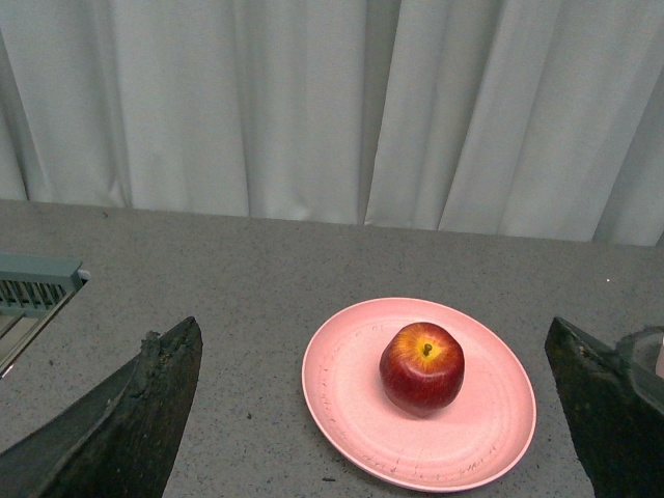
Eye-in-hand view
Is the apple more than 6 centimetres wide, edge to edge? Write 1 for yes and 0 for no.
1

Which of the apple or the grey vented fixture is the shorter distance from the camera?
The apple

